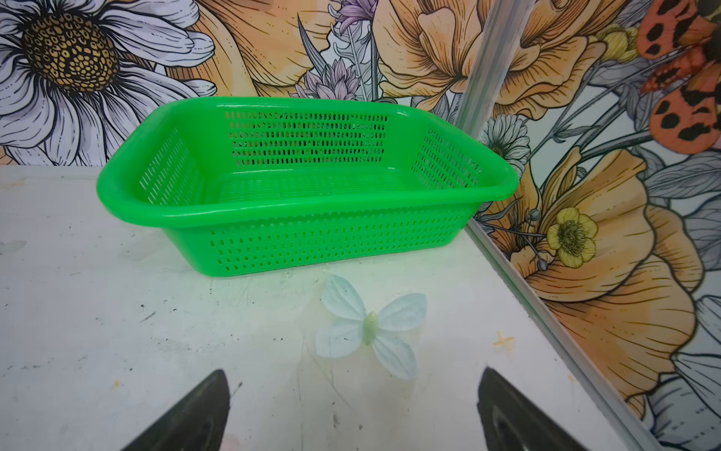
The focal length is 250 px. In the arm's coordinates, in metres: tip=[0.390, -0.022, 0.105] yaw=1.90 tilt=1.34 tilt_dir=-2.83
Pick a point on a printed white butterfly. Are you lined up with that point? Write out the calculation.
Printed white butterfly: at (359, 327)
Where the gripper would land, going straight down: below the picture
Gap right in the picture ~ 0.017 m
Gap up in the picture ~ 0.083 m
Picture right, in the arm's axes = (cos(yaw), sin(yaw)) = (cos(1.90), sin(1.90)) = (-0.323, 0.946)
Picture up, in the arm's axes = (-sin(yaw), cos(yaw)) = (-0.946, -0.323)
Move = gap right * picture right + gap up * picture up = 0.017 * (-0.323, 0.946) + 0.083 * (-0.946, -0.323) = (-0.084, -0.011) m
New position = tip + move = (0.390, -0.022) + (-0.084, -0.011) = (0.306, -0.033) m
Distance to move = sqrt((-0.084)**2 + (-0.011)**2) = 0.085 m
Lined up (within 0.02 m)? 0.085 >= 0.02, so no
